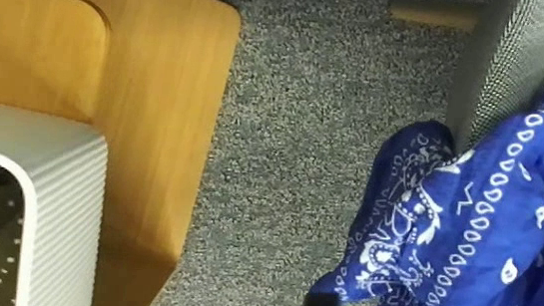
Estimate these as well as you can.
**Question:** Depth to pixel (429, 191), please. Give it in cm. Roughly is fine. Number only.
**Answer:** 40

**Question:** Is pixel (391, 267) located more distant from the camera compared to pixel (126, 169)? (Y/N)
**Answer:** N

**Question:** Could you estimate how far pixel (289, 33) is from the camera? Give it in cm. Roughly is fine. Number only.
**Answer:** 123

**Question:** Distance, pixel (391, 267) to pixel (167, 275)? Give it in cm. Roughly is fine. Number only.
**Answer:** 81

**Question:** Please tell me the depth of pixel (158, 11) as seen from the camera. Give it in cm. Roughly is fine. Number only.
**Answer:** 120

**Question:** Quick one: depth of pixel (167, 275)? Give it in cm. Roughly is fine. Number only.
**Answer:** 122

**Question:** What depth would a depth sensor at the camera report for pixel (417, 92)? Give it in cm. Roughly is fine. Number only.
**Answer:** 123

